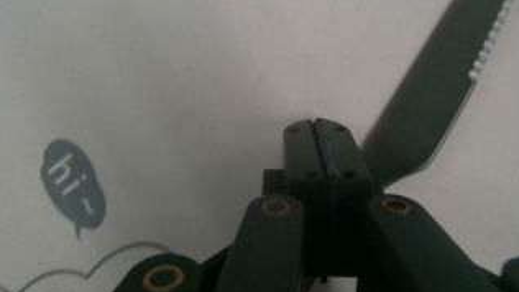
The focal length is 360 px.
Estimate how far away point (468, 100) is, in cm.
10.8
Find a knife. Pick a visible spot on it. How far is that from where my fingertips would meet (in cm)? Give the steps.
Where the fingertips would meet: at (308, 150), depth ~ 11.2 cm
Knife: at (457, 73), depth ~ 10.8 cm
Ahead = object depth - fingertip depth = 10.8 - 11.2 = -0.4 cm
Right of the fingertips ~ 4.5 cm
Down from the fingertips ~ -2.4 cm
Straight-line distance = sqrt(ahead**2 + right**2 + down**2) = sqrt((-0.4)**2 + 4.5**2 + (-2.4)**2) = 5.1 cm
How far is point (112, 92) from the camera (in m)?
0.118
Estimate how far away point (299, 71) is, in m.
0.113
